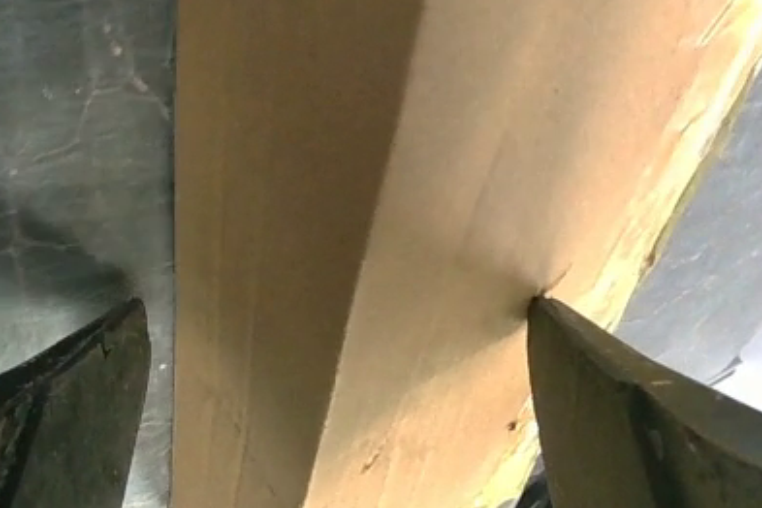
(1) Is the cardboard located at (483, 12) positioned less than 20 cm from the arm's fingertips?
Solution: yes
